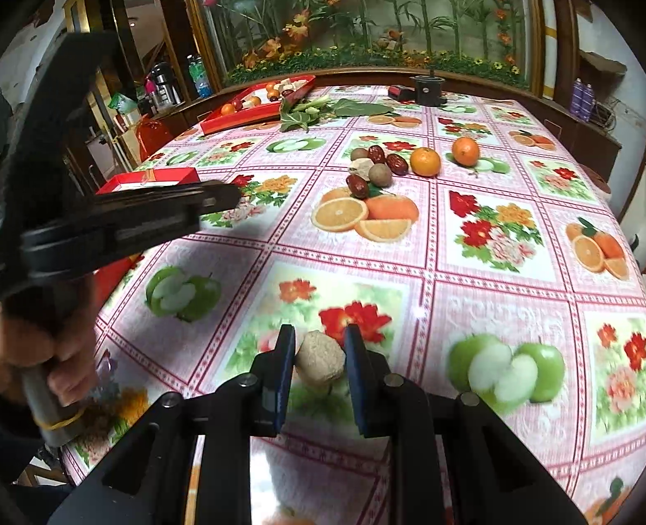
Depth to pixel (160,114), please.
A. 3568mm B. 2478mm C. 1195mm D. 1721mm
C. 1195mm
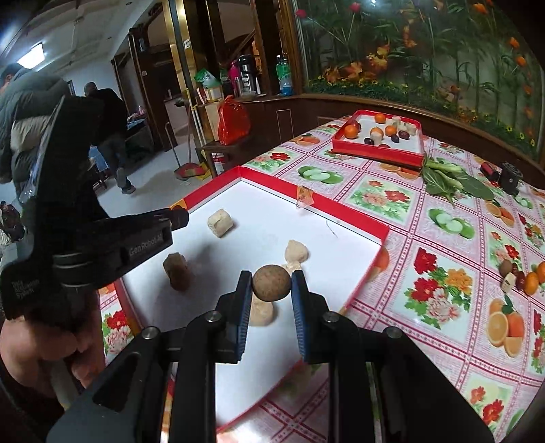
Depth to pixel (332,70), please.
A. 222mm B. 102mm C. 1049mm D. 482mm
C. 1049mm
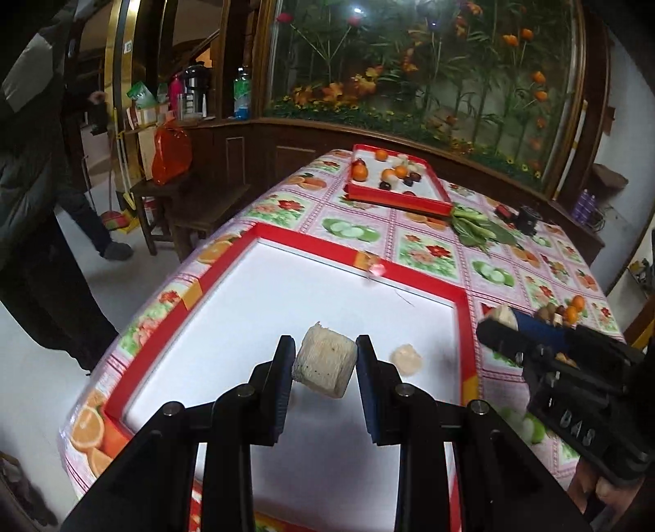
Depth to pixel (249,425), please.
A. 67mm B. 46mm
A. 67mm
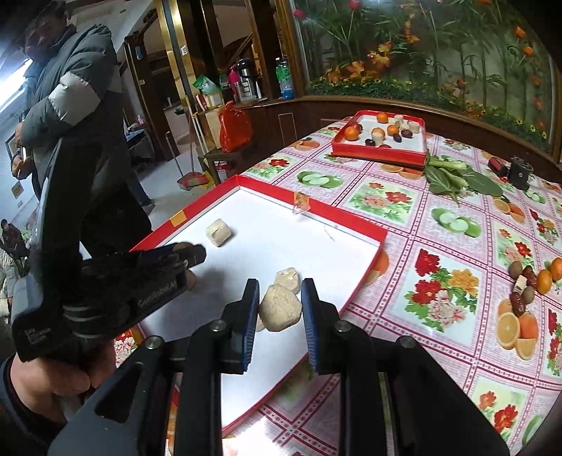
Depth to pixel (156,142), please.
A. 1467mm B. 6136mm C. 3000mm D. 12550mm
C. 3000mm
